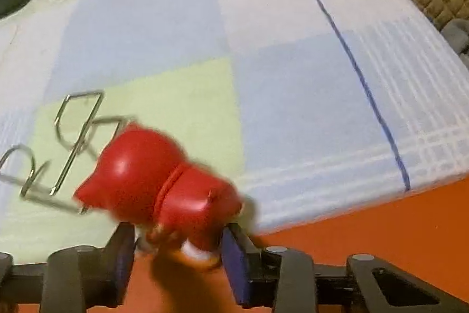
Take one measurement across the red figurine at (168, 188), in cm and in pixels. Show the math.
Real span ≈ 3.8 cm
Opposite edges: (144, 231), (186, 159)
Span in pixels = √((186 - 144)² + (231 - 159)²) = 83 px
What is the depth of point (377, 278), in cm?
7.7
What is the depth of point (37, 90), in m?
0.311
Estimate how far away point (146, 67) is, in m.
0.281
